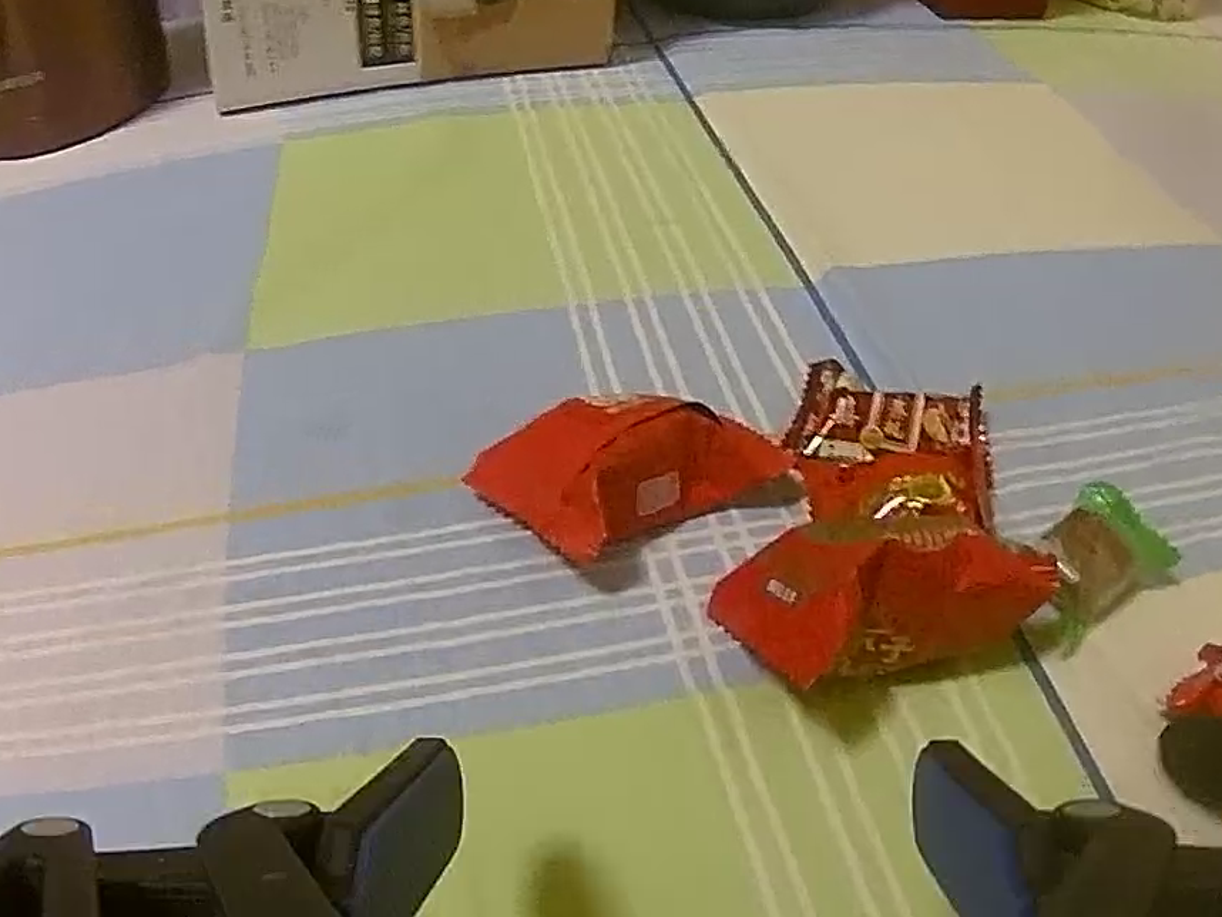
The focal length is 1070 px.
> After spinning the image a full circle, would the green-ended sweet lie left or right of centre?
right
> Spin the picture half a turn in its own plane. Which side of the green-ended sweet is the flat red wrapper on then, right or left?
right
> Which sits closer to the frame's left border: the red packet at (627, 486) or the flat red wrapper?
the red packet
